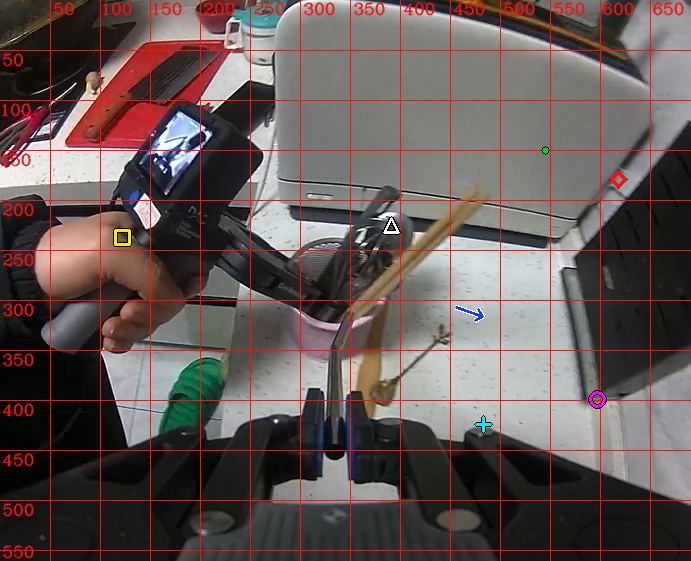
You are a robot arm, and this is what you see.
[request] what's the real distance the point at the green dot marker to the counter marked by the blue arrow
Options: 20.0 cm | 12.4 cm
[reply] 20.0 cm
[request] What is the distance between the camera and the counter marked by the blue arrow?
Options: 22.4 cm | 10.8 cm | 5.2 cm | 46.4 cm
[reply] 46.4 cm
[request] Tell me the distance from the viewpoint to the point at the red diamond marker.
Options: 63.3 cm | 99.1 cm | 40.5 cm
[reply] 40.5 cm
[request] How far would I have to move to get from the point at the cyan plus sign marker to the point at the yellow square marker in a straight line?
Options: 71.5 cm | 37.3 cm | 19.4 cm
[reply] 37.3 cm
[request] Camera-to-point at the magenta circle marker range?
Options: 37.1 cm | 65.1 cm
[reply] 37.1 cm
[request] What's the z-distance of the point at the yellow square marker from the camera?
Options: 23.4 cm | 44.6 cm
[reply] 23.4 cm
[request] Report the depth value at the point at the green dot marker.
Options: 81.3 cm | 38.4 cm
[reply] 38.4 cm
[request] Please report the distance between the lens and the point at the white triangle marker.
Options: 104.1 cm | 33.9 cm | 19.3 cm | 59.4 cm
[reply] 33.9 cm
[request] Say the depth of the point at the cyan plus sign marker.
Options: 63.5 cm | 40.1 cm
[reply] 40.1 cm
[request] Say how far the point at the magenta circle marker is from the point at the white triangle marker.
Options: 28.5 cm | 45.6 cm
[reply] 28.5 cm
